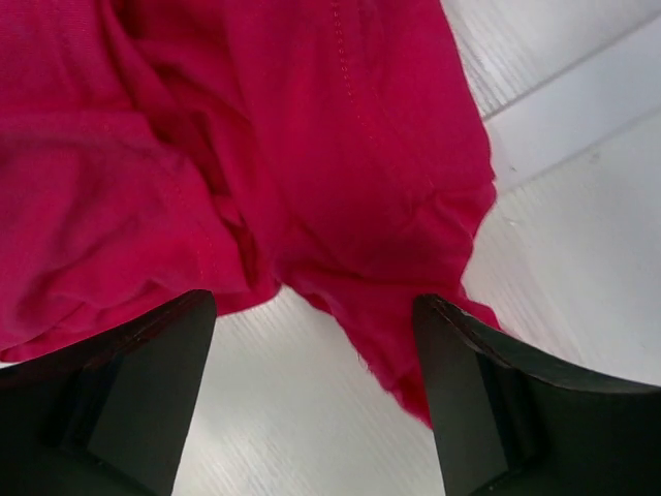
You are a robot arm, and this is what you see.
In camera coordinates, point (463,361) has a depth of 10 centimetres.
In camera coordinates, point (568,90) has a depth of 15 centimetres.
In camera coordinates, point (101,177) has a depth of 17 centimetres.
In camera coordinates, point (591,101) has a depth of 15 centimetres.
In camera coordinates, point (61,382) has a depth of 7 centimetres.
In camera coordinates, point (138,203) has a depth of 18 centimetres.
